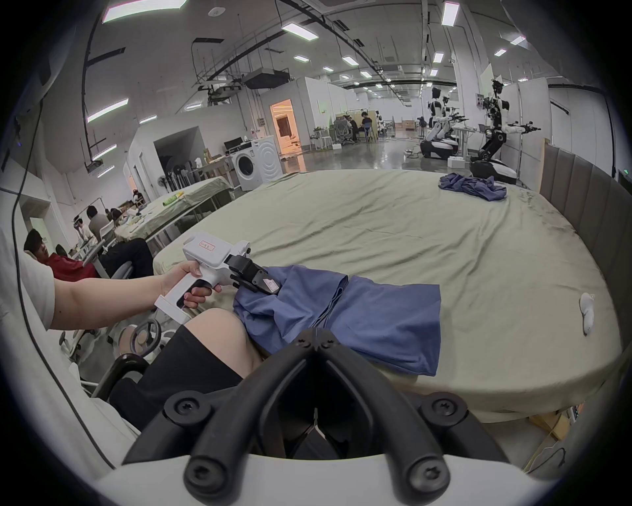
the spot at pixel (306, 245) depth estimate	517mm
depth of the spot at pixel (156, 228)	1177mm
the spot at pixel (176, 155) z-depth	5281mm
